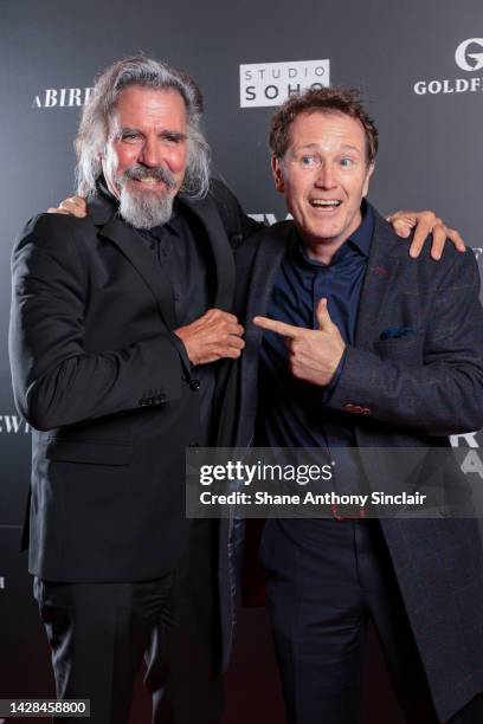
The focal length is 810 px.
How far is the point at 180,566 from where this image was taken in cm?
198

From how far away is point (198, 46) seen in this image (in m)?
2.74

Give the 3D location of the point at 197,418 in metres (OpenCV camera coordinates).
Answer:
(-0.11, 0.14, 1.98)

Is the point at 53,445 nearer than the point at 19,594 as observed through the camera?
Yes

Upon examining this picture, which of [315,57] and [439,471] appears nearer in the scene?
[439,471]

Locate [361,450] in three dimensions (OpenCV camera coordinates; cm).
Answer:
(26, 19, 175)

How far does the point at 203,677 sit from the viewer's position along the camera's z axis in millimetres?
2080

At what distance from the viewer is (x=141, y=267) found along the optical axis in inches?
74.2

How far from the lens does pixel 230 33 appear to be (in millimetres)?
2725

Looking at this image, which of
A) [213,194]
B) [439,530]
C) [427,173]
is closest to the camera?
[439,530]

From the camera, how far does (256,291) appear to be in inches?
75.0

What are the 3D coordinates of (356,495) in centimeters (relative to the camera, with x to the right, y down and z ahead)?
(25, 29, 177)

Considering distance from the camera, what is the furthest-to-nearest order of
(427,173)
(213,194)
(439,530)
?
(427,173), (213,194), (439,530)

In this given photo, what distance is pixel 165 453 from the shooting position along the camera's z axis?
1918 mm

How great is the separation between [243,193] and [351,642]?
1.54 meters

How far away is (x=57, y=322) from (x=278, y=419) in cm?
55

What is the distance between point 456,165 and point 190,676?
1741mm

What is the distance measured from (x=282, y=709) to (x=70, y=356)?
183cm

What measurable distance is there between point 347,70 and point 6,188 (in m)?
1.27

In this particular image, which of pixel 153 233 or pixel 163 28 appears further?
pixel 163 28

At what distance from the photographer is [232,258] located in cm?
204

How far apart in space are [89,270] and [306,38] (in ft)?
4.29

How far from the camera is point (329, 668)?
1833mm
